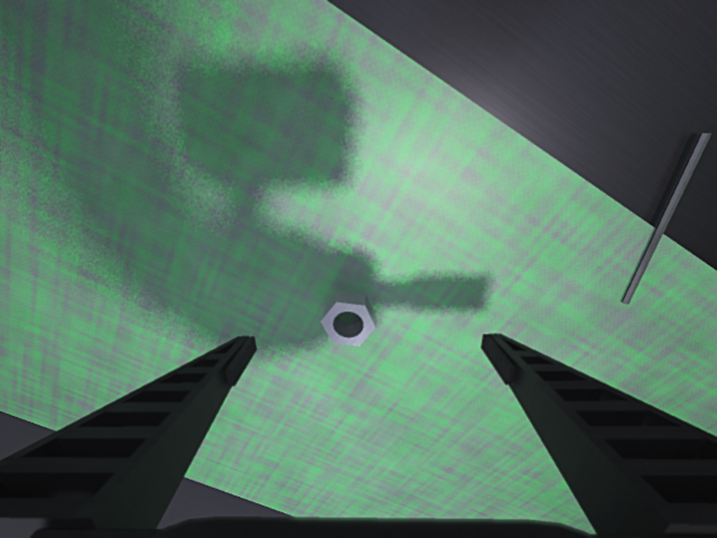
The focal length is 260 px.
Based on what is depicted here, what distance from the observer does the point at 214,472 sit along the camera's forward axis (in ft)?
0.696

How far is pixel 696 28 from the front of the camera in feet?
0.324

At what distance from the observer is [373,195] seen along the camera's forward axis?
0.125m

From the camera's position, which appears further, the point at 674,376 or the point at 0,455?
the point at 0,455

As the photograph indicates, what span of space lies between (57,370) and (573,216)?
0.329 metres

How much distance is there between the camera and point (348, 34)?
0.102 metres

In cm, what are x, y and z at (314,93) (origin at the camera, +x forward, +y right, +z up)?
(11.0, -1.9, 7.5)

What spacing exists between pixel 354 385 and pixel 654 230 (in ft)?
0.591

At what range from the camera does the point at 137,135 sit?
4.69 inches

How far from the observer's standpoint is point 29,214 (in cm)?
13.6

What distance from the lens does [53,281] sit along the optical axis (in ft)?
0.494

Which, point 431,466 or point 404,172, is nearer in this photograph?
point 404,172

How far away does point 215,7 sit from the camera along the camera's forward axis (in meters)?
0.101

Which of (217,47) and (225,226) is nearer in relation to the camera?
(217,47)

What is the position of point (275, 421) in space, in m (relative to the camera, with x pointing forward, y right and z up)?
(0.187, -0.060, -0.111)

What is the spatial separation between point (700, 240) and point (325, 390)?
22.0 cm

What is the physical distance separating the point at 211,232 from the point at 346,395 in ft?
0.430
